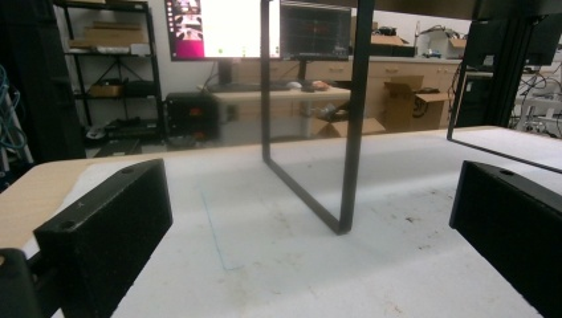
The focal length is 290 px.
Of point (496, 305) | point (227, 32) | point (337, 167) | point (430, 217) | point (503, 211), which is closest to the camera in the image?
point (503, 211)

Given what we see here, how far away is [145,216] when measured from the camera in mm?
74

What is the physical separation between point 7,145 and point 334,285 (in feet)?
6.984

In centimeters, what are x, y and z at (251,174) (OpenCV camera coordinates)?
(-3.7, 1.8, 35.7)

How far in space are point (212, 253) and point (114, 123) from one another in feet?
10.019

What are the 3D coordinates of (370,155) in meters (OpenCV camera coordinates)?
(0.134, -0.006, 0.433)

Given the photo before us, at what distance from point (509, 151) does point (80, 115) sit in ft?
11.023

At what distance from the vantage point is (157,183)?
7.9 cm

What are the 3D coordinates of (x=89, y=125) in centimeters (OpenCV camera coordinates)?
(-192.7, -34.5, 287.0)

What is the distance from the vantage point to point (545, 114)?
226.5 cm

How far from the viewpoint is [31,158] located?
184.8 centimetres

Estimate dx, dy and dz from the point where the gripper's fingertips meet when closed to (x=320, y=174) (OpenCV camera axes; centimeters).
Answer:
(3.9, 1.1, 24.8)

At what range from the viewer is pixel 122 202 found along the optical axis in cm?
6.6

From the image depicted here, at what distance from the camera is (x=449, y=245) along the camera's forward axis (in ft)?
0.738

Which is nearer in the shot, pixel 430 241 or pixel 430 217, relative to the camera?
pixel 430 241

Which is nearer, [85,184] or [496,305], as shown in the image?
[496,305]

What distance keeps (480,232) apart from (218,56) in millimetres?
1630

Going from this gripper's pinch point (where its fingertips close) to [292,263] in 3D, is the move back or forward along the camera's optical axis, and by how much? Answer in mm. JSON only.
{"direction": "forward", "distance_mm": 90}

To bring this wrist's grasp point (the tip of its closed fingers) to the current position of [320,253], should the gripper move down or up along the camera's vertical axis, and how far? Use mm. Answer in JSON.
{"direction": "down", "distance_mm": 63}

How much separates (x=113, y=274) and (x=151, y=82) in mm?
3097

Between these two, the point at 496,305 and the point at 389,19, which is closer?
the point at 496,305

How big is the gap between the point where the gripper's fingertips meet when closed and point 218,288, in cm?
11.0

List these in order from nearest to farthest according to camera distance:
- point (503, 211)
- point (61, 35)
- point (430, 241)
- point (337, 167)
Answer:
point (503, 211)
point (430, 241)
point (337, 167)
point (61, 35)

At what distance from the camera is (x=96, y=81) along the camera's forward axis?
9.092 feet

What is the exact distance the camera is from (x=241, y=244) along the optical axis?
0.222m

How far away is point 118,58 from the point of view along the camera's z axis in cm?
277.6

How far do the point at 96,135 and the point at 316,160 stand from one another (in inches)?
113.78
